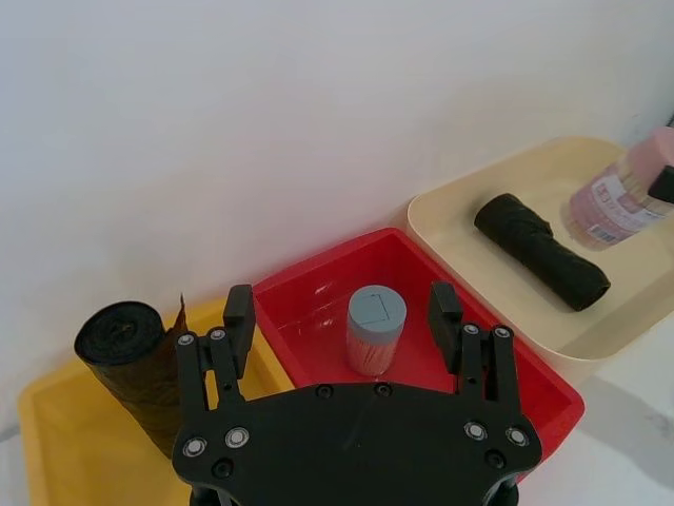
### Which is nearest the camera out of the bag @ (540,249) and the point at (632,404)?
The point at (632,404).

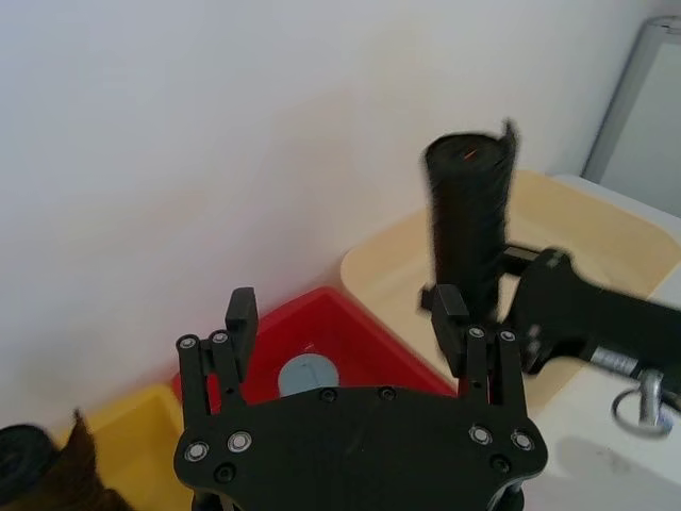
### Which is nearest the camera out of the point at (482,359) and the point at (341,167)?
The point at (482,359).

